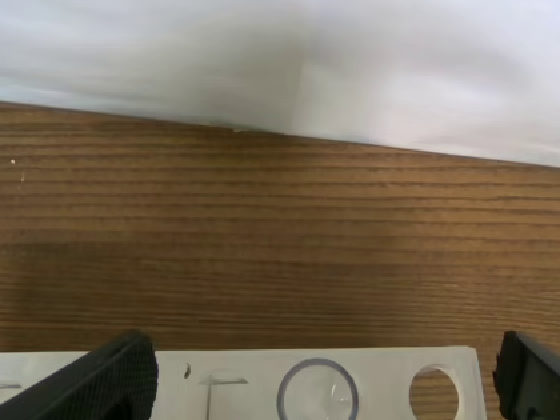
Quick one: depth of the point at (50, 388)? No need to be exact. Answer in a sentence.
Looking through the camera, the point at (50, 388) is about 7cm away.
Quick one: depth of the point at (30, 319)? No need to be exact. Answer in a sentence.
Looking through the camera, the point at (30, 319) is about 21cm away.
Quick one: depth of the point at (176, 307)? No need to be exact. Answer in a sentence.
Looking through the camera, the point at (176, 307) is about 22cm away.
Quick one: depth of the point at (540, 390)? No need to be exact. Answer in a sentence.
Looking through the camera, the point at (540, 390) is about 7cm away.
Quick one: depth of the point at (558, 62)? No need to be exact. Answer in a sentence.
Looking through the camera, the point at (558, 62) is about 20cm away.
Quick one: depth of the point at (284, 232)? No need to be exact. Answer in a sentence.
Looking through the camera, the point at (284, 232) is about 24cm away.
